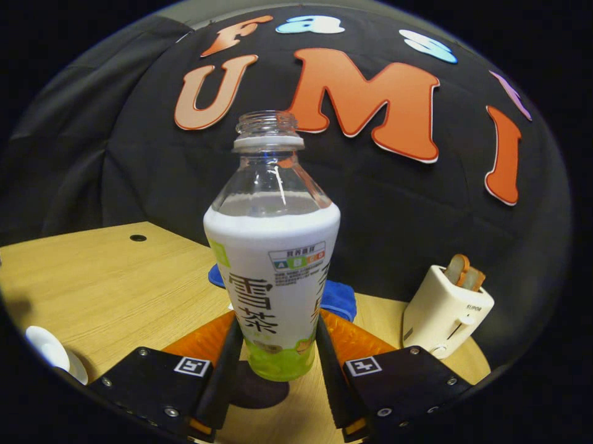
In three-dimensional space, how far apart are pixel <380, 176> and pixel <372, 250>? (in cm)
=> About 17.5 cm
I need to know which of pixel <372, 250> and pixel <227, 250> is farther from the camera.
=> Pixel <372, 250>
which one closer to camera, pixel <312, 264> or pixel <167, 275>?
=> Pixel <312, 264>
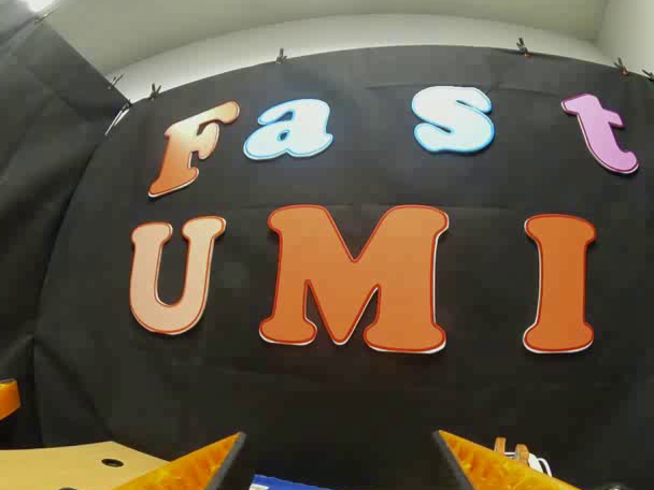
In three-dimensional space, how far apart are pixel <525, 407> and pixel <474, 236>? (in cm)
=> About 37.6 cm
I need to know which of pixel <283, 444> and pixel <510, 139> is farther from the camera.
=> Pixel <510, 139>
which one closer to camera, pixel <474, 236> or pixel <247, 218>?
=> Pixel <474, 236>
